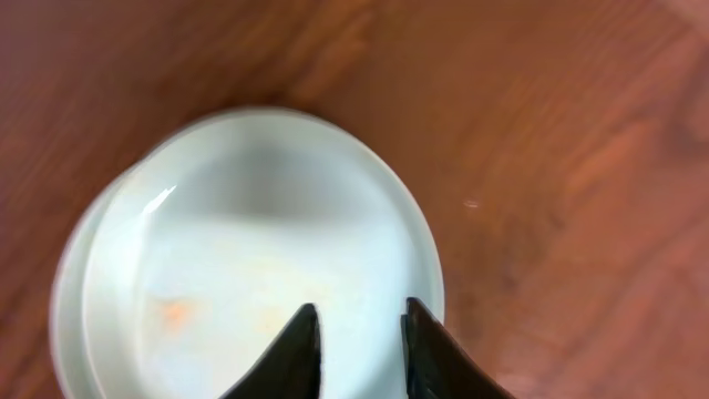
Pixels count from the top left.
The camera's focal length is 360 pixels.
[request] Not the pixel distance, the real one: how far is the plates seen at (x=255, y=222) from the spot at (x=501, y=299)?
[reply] 0.161 m
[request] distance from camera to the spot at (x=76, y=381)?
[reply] 0.189 m
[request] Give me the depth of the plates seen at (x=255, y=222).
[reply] 0.223 m
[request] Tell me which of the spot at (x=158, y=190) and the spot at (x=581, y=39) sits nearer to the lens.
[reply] the spot at (x=158, y=190)
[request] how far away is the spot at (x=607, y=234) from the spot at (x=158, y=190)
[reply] 0.289 m
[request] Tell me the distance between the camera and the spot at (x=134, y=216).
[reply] 0.216 m
